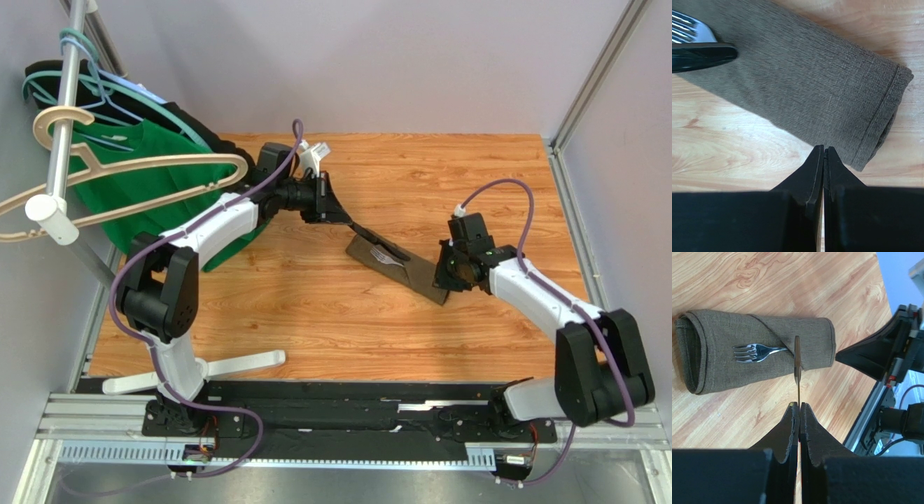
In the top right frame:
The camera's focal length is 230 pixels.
How far does the camera sit from the point at (735, 87) in metres? Answer in a sentence.
Answer:
In this image, the depth of the point at (735, 87) is roughly 0.188 meters.
How far does the camera sit from the point at (866, 98) in metres? Answer in a sentence.
Answer:
In this image, the depth of the point at (866, 98) is roughly 0.148 meters.
How far does the camera sit from the case at (813, 84) in metres? Answer in a sentence.
Answer:
In this image, the depth of the case at (813, 84) is roughly 0.160 meters.
How far does the camera sit from the point at (828, 132) in metres? Answer in a sentence.
Answer:
In this image, the depth of the point at (828, 132) is roughly 0.169 meters.
How far does the camera sit from the point at (885, 15) in metres? Answer in a sentence.
Answer:
In this image, the depth of the point at (885, 15) is roughly 0.142 meters.
